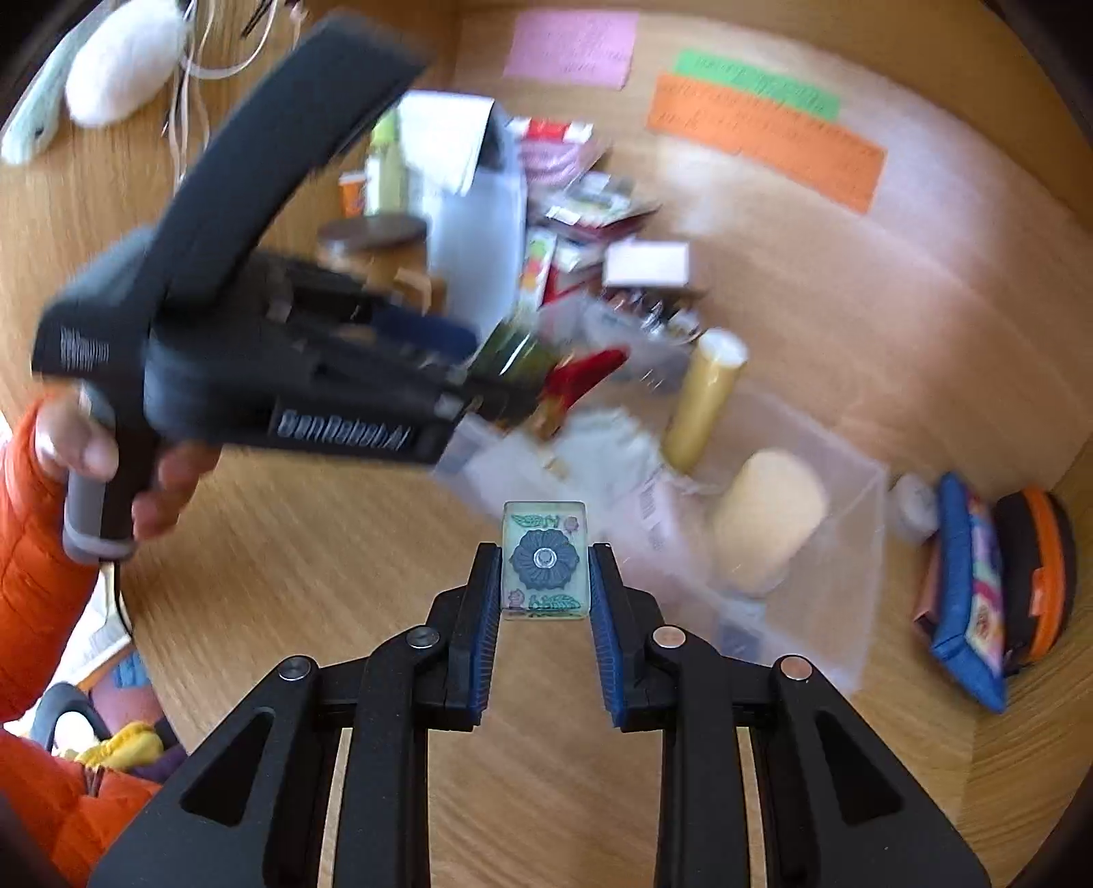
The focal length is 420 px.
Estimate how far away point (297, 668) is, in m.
0.06
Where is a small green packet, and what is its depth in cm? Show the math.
Pixel: (544, 537)
Endpoints: (544, 616), (546, 502)
Size in pixels = sqrt((546 - 544)^2 + (616 - 502)^2) = 114 px
Actual size ≈ 3.4 cm
Depth = focal length * actual size / size in pixels = 420 * 3.4 / 114 = 12.5 cm
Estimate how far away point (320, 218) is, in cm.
36.0
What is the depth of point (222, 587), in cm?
18.2
